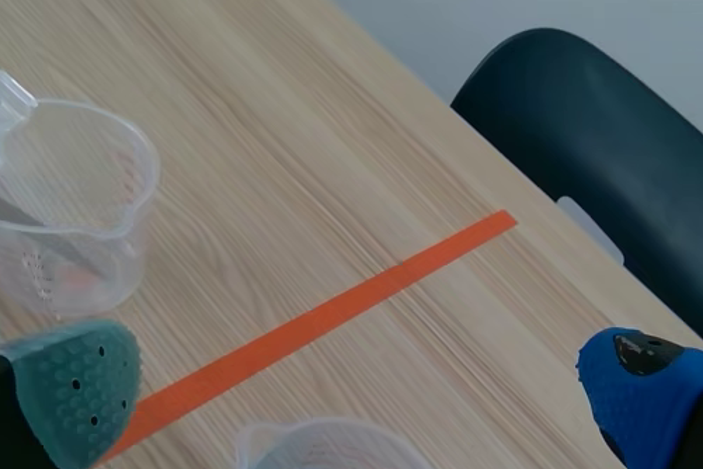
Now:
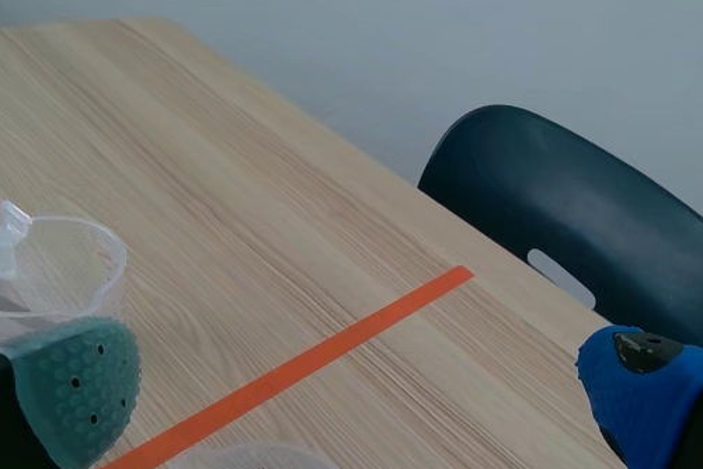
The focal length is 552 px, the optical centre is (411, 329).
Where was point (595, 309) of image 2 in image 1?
[624, 265]
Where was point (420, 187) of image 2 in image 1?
[455, 108]
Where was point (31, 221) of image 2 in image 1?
[36, 103]
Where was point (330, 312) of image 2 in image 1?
[367, 249]
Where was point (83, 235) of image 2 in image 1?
[100, 129]
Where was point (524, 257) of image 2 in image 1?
[559, 204]
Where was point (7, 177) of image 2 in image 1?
out of view
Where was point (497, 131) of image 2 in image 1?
[548, 60]
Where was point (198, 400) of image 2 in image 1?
[225, 341]
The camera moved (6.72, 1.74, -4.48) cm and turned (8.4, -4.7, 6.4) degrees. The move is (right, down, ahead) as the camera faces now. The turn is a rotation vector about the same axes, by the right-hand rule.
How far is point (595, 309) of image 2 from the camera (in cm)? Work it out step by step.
Same point in image 1: (624, 265)
Lens distortion: small
Corrected for the turn = (624, 265) rotated by (-8.4, 4.7, -6.4) degrees = (671, 319)
Shift in x = 671 − 595 = 76 px
Pixels from centre = 671 − 411 = 260 px
Depth = (focal length × move right − pixels from centre × move ahead) / shift = (552 × 6.72 − 260 × (-4.48)) / 76 = (3709.44 − (-1164.8)) / 76 = 4874.24 / 76 = 64.1 cm
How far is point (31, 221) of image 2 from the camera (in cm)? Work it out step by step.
Same point in image 1: (36, 103)
Lens distortion: too large to triangulate
Depth by eye ≈ 34.8 cm
